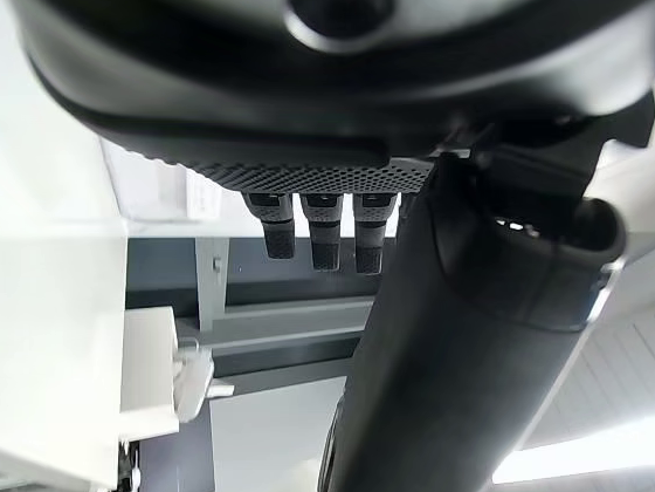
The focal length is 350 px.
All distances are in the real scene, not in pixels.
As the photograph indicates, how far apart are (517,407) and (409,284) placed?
0.033m

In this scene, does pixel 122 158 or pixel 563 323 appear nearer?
pixel 563 323

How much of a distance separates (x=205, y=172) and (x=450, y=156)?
2.22 inches

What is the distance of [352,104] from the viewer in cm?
5.8

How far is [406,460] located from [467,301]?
4.5 centimetres

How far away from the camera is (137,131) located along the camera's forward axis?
6.8 cm

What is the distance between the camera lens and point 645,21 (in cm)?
4.4

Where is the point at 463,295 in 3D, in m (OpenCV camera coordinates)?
(0.025, 0.009, 0.062)

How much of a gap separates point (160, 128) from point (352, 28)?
0.125ft

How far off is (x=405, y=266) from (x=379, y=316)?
0.051ft

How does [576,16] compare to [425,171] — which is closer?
[576,16]

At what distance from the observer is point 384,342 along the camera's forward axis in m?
0.078

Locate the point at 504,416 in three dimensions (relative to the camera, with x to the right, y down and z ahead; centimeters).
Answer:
(3.7, 3.5, 7.0)

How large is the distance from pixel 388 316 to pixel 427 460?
36 mm

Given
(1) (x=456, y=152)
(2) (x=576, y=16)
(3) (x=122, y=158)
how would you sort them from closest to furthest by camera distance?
(2) (x=576, y=16), (1) (x=456, y=152), (3) (x=122, y=158)

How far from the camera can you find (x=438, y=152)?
0.212ft

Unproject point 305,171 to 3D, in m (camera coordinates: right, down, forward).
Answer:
(-0.005, -0.018, 0.085)

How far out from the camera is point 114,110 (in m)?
0.065

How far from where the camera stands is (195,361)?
0.923 m

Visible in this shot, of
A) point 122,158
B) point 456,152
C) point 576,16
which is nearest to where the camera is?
point 576,16

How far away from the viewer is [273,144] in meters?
0.066

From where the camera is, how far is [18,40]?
326 millimetres
